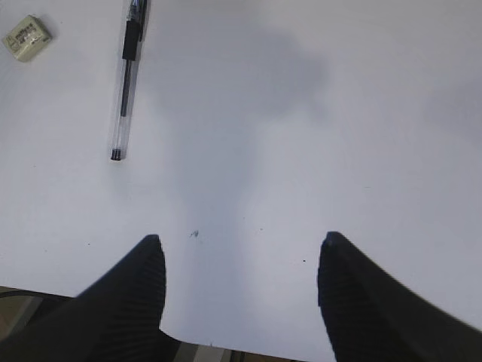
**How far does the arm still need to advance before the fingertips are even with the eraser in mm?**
220 mm

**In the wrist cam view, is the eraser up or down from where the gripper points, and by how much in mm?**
45 mm up

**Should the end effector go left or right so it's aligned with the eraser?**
left

